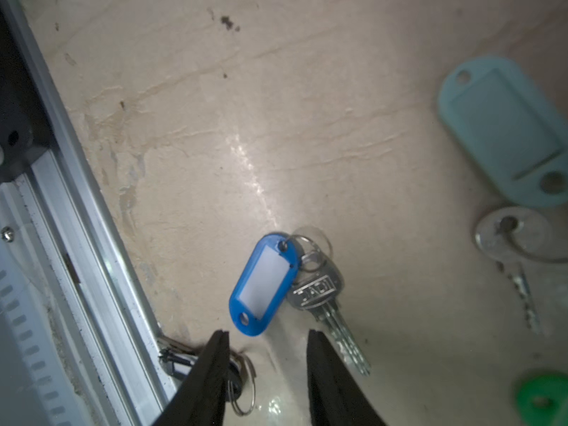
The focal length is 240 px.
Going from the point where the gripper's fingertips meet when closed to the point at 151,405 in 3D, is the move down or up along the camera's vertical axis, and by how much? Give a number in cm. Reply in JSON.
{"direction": "down", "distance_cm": 6.0}

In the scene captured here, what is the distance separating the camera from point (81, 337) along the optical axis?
0.487 feet

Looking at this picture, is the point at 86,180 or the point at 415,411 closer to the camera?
the point at 415,411

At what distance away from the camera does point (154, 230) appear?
123mm

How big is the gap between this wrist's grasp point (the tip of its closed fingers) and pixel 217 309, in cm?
3.7

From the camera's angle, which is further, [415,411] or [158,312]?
[158,312]

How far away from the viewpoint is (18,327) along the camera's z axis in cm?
15.8

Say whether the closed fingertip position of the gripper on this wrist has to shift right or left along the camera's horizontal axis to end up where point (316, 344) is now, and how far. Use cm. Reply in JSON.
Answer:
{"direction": "right", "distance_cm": 1.8}

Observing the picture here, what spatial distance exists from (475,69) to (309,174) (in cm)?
6.0

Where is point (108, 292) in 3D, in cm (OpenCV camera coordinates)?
(-10.7, 4.5, 13.8)

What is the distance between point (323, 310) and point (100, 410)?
165 mm

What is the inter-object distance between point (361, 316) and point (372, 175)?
2.10 inches

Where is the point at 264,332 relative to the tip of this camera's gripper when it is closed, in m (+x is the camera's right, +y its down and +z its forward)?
(-0.003, 0.003, 0.019)

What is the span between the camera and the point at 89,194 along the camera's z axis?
5.15 inches

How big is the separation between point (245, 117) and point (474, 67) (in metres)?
0.080

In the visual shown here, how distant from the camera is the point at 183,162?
0.113 meters

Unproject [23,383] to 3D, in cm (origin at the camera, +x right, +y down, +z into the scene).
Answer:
(-19.7, 12.0, 16.7)

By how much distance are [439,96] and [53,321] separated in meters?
0.233

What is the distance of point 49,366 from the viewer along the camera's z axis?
155mm

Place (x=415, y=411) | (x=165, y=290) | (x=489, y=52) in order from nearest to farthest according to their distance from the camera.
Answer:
(x=489, y=52), (x=415, y=411), (x=165, y=290)

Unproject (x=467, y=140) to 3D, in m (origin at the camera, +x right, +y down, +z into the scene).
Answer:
(0.060, -0.022, 0.083)

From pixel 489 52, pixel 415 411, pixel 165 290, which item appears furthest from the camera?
pixel 165 290

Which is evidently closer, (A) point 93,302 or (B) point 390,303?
(B) point 390,303

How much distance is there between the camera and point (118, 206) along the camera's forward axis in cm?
12.8

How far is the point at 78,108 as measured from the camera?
0.412 ft

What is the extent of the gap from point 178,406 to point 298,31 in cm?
12.0

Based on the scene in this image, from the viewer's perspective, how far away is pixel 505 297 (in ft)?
0.289
